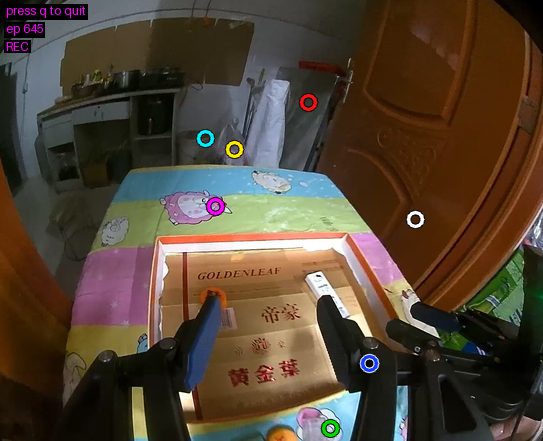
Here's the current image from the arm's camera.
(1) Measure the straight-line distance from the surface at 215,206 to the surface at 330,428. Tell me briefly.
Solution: Around 38.5 centimeters, point to point.
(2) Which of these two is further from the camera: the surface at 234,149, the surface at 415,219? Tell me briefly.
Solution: The surface at 234,149 is farther.
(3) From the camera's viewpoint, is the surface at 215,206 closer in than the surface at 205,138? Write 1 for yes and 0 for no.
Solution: 1
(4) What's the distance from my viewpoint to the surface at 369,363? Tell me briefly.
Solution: Around 6.2 centimeters.
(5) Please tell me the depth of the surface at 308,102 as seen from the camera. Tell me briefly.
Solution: Maybe 146.5 centimeters.
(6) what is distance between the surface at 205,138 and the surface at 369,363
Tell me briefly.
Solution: I'd say 180.2 centimeters.
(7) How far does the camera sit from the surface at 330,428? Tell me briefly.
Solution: I'd estimate 14.6 centimeters.
